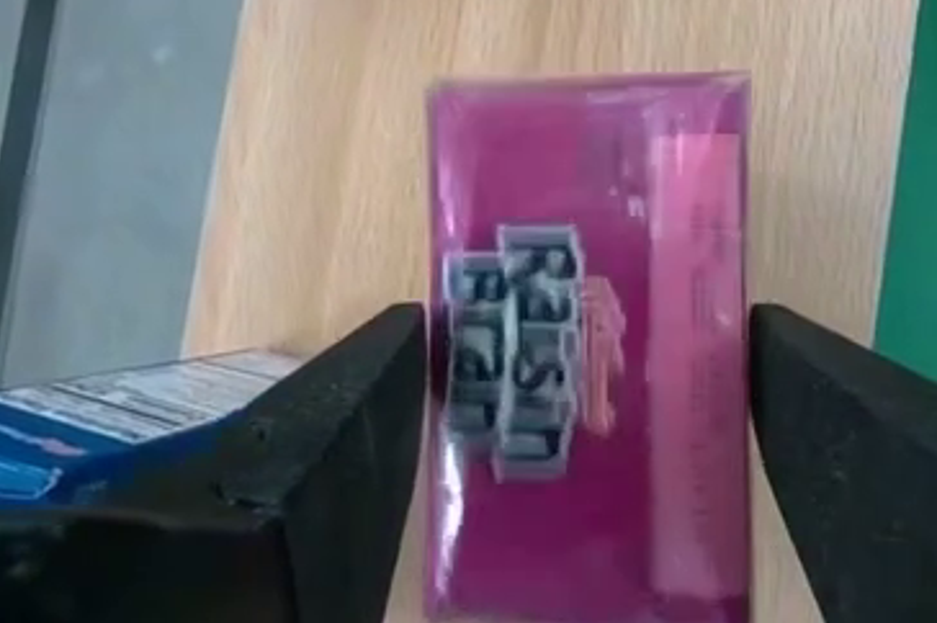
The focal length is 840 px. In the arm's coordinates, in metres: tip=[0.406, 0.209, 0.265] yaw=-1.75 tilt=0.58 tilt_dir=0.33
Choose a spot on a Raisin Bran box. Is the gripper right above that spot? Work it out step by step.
Raisin Bran box: at (588, 348)
Where the gripper would land: (588, 338)
Offset right in the image ≈ 0.001 m
Offset up in the image ≈ -0.002 m
Image right, in the arm's axes = (cos(yaw), sin(yaw)) = (cos(-1.75), sin(-1.75)) = (-0.178, -0.984)
Image up, in the arm's axes = (-sin(yaw), cos(yaw)) = (0.984, -0.178)
Move = offset right × image right + offset up × image up = 0.001 × (-0.178, -0.984) + (-0.002) × (0.984, -0.178) = (-0.002, -0.001) m
Target = tip + move = (0.406, 0.209) + (-0.002, -0.001) = (0.404, 0.208) m
Length of the move = √((-0.002)² + (-0.001)²) = 0.002 m
Lined up (within 0.02 m)? 0.002 < 0.02, so yes
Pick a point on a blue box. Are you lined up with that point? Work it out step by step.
Blue box: at (70, 423)
Where the gripper would land: (588, 338)
Offset right in the image ≈ -0.097 m
Offset up in the image ≈ -0.016 m
Image right, in the arm's axes = (cos(yaw), sin(yaw)) = (cos(-1.75), sin(-1.75)) = (-0.178, -0.984)
Image up, in the arm's axes = (-sin(yaw), cos(yaw)) = (0.984, -0.178)
Move = offset right × image right + offset up × image up = -0.097 × (-0.178, -0.984) + (-0.016) × (0.984, -0.178) = (0.002, 0.098) m
Target = tip + move = (0.406, 0.209) + (0.002, 0.098) = (0.408, 0.307) m
Length of the move = √(0.002² + 0.098²) = 0.098 m
Lined up (within 0.02 m)? 0.098 ≥ 0.02, so no
